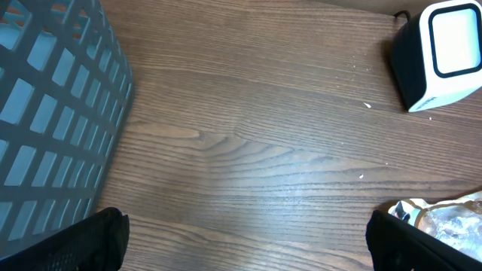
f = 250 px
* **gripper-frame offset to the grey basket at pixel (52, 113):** Left by 134 mm; up by 11 mm; forward by 91 mm.
